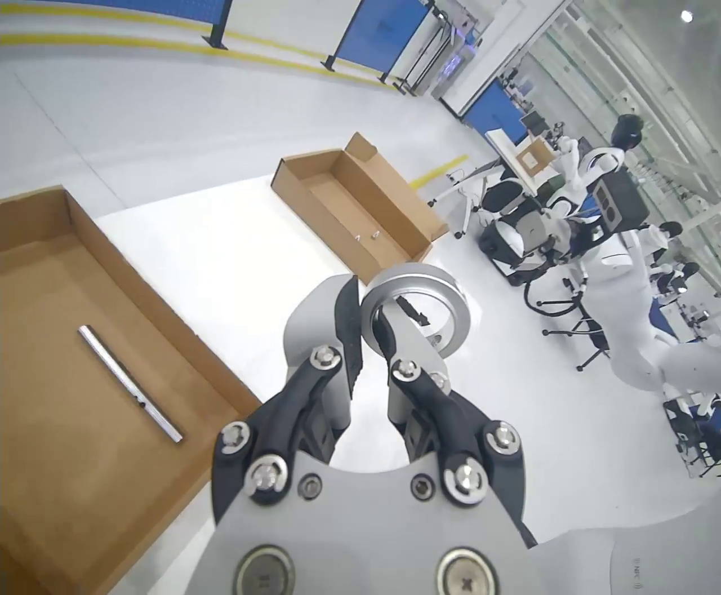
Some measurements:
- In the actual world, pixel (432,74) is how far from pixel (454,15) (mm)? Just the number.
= 792
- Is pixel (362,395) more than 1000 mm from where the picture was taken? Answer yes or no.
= No
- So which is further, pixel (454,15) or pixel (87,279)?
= pixel (454,15)
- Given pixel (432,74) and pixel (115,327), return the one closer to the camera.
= pixel (115,327)
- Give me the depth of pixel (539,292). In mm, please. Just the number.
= 2933
